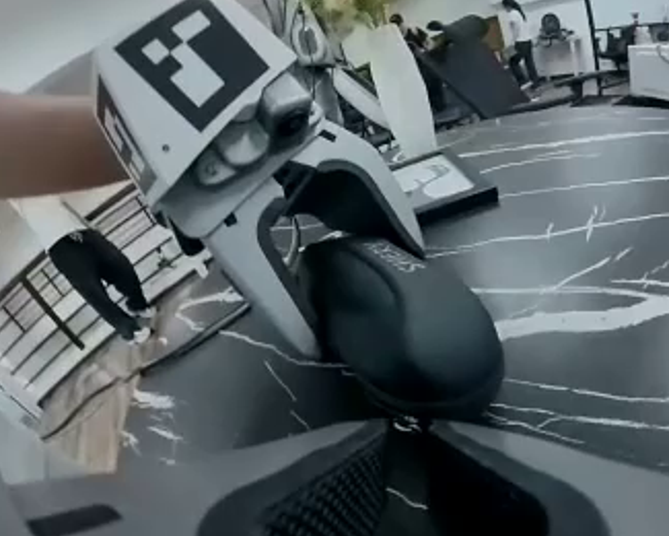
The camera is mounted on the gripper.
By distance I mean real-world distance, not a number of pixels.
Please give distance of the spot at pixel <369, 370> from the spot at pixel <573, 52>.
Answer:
225.7 inches
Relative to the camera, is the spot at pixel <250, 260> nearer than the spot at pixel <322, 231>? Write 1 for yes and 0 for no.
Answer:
1
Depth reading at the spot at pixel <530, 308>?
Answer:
6.2 inches
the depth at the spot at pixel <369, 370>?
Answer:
5.2 inches
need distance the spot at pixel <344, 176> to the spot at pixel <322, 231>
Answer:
7.9 inches
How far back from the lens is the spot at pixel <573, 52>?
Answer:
127.3 inches
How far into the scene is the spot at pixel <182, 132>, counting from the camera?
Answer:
4.8 inches
